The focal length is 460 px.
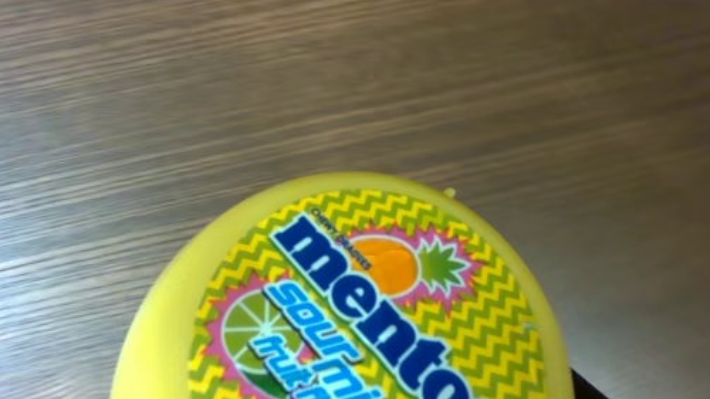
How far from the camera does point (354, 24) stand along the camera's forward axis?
0.18 m

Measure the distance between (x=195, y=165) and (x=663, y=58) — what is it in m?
0.21

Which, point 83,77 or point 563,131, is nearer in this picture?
point 83,77

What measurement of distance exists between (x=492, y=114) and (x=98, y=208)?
157 millimetres

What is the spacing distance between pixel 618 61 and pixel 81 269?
234 millimetres

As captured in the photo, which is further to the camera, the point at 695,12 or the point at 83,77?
the point at 695,12

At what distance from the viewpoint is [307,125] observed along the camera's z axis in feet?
0.59

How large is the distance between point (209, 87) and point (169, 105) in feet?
0.05

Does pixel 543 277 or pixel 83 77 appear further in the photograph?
pixel 543 277

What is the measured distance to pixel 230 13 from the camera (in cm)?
17.5

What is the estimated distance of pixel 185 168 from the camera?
0.18 meters

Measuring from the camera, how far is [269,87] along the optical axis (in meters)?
0.18

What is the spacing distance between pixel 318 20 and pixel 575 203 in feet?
0.43

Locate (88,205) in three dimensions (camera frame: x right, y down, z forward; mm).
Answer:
(-98, 2, 172)

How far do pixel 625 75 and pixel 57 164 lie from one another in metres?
0.23

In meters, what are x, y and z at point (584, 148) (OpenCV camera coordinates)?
(0.099, -0.022, 0.195)

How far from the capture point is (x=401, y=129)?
185 mm

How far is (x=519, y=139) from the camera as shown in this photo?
191 mm

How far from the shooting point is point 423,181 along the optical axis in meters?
0.19

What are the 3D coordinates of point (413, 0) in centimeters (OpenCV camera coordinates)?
(2.4, -8.1, 18.4)

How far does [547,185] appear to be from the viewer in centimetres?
19.4
